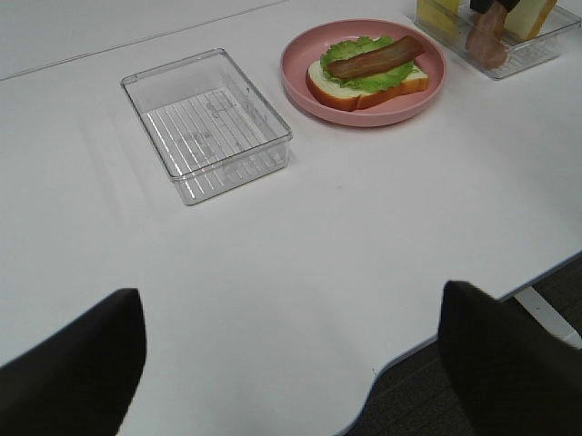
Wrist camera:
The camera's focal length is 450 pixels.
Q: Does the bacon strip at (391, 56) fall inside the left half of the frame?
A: no
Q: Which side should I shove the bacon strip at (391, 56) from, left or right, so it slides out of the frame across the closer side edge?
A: left
